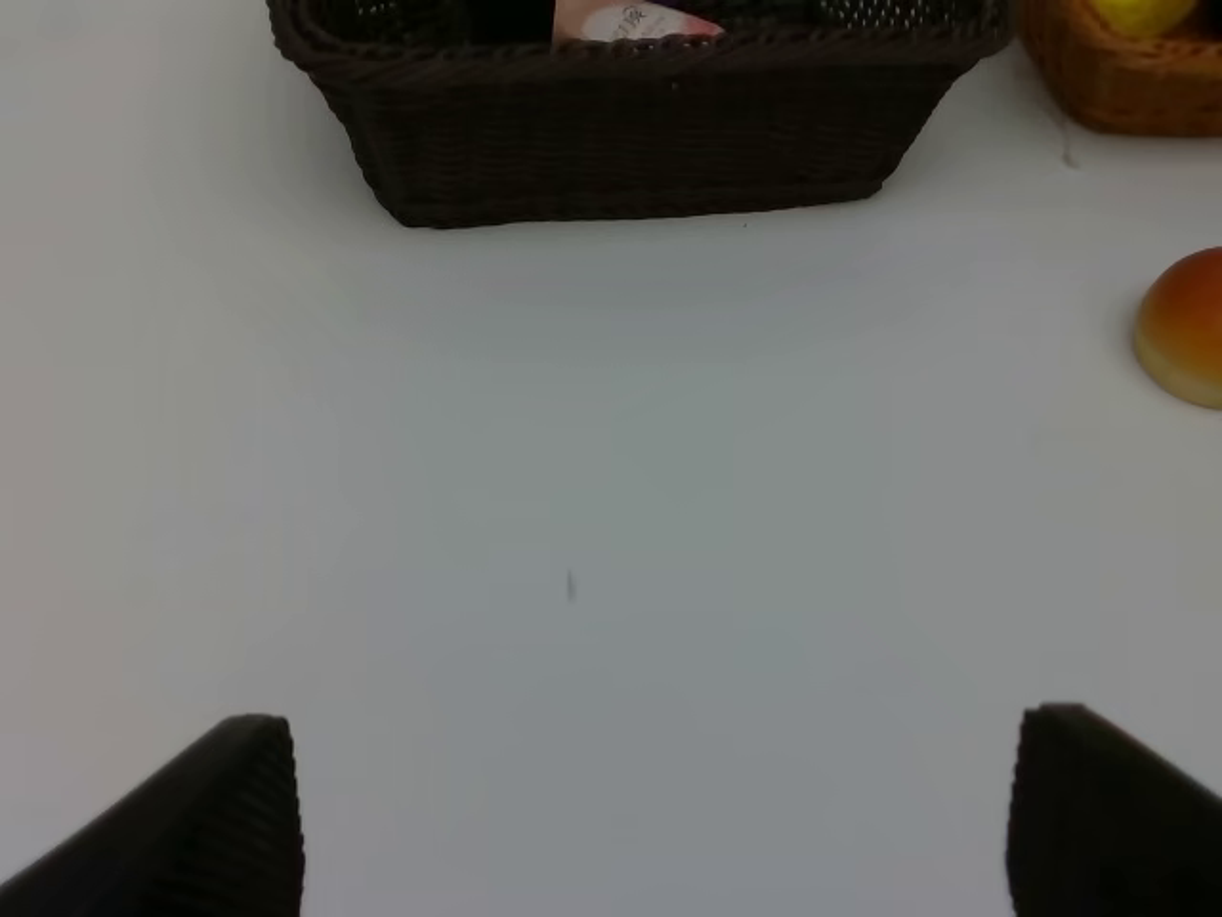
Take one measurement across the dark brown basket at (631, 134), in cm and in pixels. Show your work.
Actual size ≈ 25.7 cm
Edge pixels: (335, 114), (930, 114)
Size in the image = 930 − 335 = 595 px
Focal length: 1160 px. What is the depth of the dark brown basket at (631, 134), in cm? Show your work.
Distance = focal length × actual size / size in the image = 1160 × 25.7 / 595 = 50.1 cm
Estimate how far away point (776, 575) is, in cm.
42.6
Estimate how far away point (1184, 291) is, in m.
0.486
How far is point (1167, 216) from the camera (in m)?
0.572
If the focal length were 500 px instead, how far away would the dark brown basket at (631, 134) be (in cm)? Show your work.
Distance = focal length × actual size / size in the image = 500 × 25.7 / 595 = 21.6 cm
